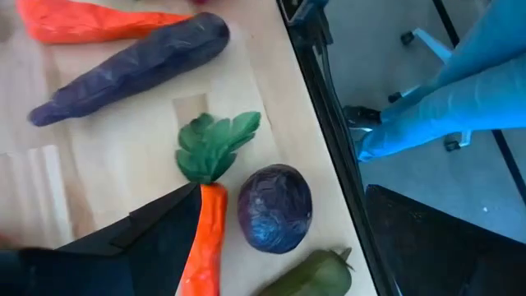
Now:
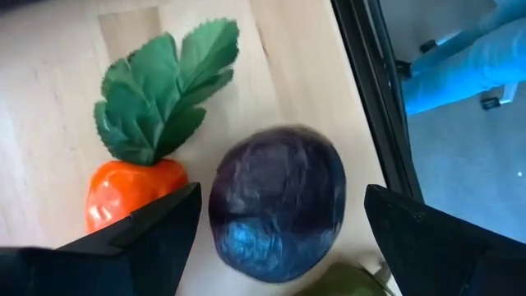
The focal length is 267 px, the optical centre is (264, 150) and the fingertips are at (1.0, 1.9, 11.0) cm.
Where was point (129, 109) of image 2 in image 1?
[204, 154]
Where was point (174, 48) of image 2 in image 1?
[229, 126]
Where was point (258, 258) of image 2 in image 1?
[268, 239]
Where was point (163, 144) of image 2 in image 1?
[215, 173]
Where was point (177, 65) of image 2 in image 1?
[229, 133]
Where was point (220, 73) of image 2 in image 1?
[249, 135]
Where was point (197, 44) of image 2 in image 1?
[241, 123]
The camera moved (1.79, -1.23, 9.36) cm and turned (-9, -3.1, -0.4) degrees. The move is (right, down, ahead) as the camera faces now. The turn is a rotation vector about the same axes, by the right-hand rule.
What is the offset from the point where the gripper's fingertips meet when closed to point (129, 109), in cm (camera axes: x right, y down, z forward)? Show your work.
Same point in image 1: (204, 154)
Lens distortion: small
Corrected for the turn = (204, 154) rotated by (9, 3.1, 0.4) degrees = (219, 112)
Parallax in x = 219 - 129 = 90 px
Pixels from centre = 219 - 264 = -45 px
Depth = (focal length · move right - pixels from centre · move ahead) / parallax = (267 · 1.79 - (-45) · 9.36) / 90 = (477.93 - (-421.2)) / 90 = 899.13 / 90 = 10.0 cm
Right of the camera = (x - centre x) · depth / focal length = (129 - 264) · 10.0 / 267 = -5.1 cm
Down from the camera = (y - centre y) · depth / focal length = (109 - 150) · 10.0 / 267 = -1.5 cm
From the fingertips = (right, down, depth) - fingertips = (-5.1, -1.5, 10.0) - (1.0, 1.9, 11.0) = (-6.1, -3.4, -1.0) cm
Between the fingers? no
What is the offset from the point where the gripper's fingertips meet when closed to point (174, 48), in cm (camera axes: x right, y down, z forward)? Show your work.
Same point in image 1: (229, 126)
Lens distortion: small
Corrected for the turn = (229, 126) rotated by (9, 3.1, 0.4) degrees = (243, 83)
Parallax in x = 243 - 174 = 69 px
Pixels from centre = 243 - 264 = -21 px
Depth = (focal length · move right - pixels from centre · move ahead) / parallax = (267 · 1.79 - (-21) · 9.36) / 69 = (477.93 - (-196.56)) / 69 = 674.49 / 69 = 9.8 cm
Right of the camera = (x - centre x) · depth / focal length = (174 - 264) · 9.8 / 267 = -3.3 cm
Down from the camera = (y - centre y) · depth / focal length = (48 - 150) · 9.8 / 267 = -3.7 cm
From the fingertips = (right, down, depth) - fingertips = (-3.3, -3.7, 9.8) - (1.0, 1.9, 11.0) = (-4.3, -5.6, -1.2) cm
Between the fingers? no
